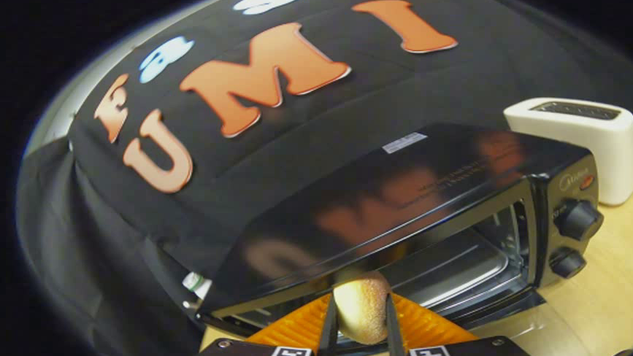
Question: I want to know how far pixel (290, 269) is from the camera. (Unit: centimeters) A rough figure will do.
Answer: approximately 15 cm

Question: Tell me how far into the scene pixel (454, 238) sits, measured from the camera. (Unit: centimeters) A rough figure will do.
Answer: approximately 22 cm

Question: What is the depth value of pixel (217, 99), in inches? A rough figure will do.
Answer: approximately 20 in

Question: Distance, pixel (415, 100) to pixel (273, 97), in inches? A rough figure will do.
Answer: approximately 12 in

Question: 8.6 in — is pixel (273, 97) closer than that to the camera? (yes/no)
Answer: no

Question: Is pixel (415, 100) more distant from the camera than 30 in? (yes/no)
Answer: no

